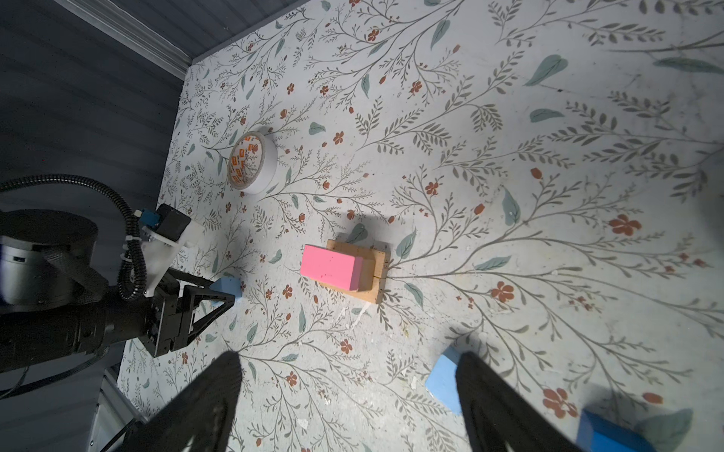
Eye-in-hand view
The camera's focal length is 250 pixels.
How much approach distance remains between the fingertips and the pink bar at (331, 267)? Answer: 12.8 centimeters.
Which direction, left or right, aligns the end effector with the pink bar at (331, 267)? Answer: Left.
